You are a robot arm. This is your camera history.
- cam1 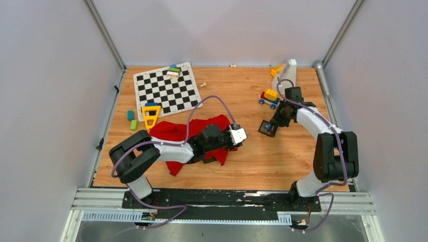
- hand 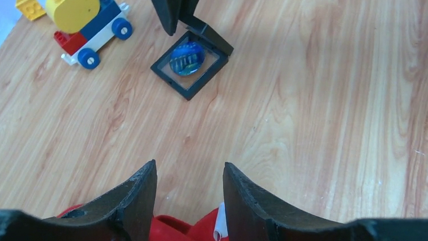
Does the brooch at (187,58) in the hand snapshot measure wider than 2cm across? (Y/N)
Y.
